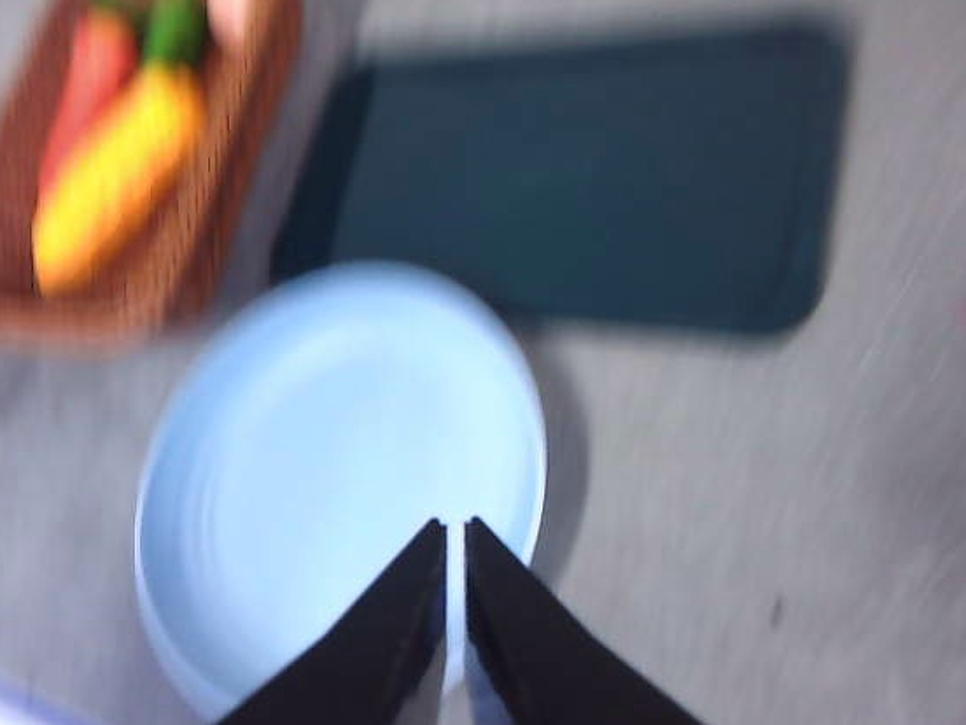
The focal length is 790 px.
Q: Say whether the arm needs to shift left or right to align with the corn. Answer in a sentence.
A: To center on the corn, the arm must translate left.
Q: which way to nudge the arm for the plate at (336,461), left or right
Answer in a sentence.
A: In this image, the plate sits on the gripper's left.
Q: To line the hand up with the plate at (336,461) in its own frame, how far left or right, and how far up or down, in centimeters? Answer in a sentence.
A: The in-plane displacement from the gripper axis to the plate at (336,461) amounts to 5.4 centimetres left and 10.9 centimetres down.
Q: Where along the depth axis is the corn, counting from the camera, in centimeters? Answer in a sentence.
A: The corn appears at a camera distance of 45.0 centimetres.
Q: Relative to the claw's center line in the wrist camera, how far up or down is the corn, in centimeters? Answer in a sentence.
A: The gripper's vertical error to the corn, expressed in its own frame, is 0.4 centimetres up.
